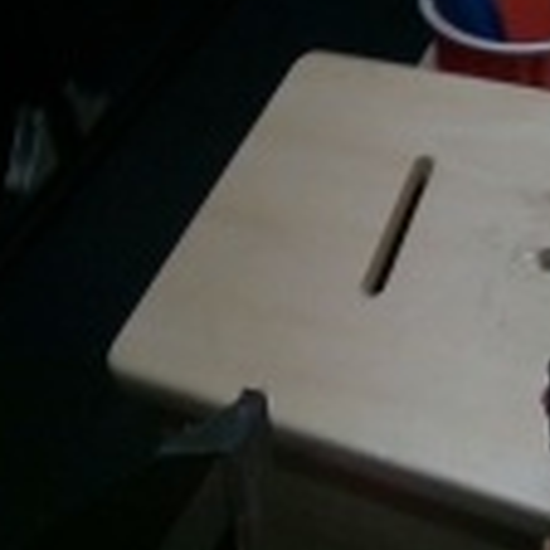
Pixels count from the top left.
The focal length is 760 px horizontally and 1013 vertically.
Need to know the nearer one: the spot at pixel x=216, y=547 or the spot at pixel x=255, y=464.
spot at pixel x=216, y=547
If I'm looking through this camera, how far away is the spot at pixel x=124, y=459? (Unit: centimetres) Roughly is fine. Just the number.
40
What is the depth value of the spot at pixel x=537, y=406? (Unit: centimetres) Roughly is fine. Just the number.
23
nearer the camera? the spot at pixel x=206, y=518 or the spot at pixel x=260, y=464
spot at pixel x=206, y=518
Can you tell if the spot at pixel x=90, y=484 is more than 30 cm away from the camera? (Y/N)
Y.
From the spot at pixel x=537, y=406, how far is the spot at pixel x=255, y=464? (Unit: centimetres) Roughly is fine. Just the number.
13
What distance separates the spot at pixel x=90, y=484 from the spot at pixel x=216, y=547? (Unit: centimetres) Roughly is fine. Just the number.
30
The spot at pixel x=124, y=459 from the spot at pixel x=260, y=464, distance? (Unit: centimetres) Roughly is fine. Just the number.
27
